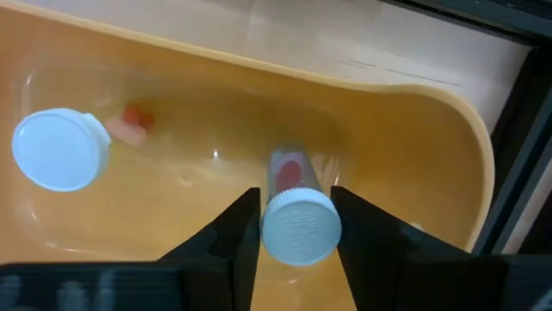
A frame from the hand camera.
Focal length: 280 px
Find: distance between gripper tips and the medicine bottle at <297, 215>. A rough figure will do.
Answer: 2 cm
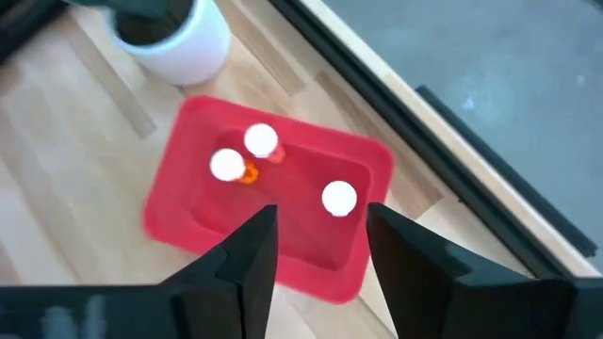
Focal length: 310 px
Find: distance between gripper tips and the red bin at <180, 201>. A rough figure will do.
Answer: 23 cm
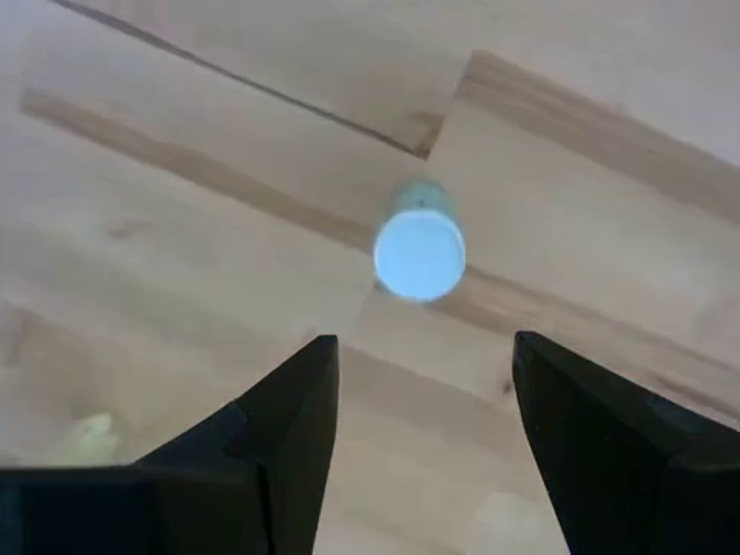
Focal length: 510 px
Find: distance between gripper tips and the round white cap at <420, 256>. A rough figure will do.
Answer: 4 cm
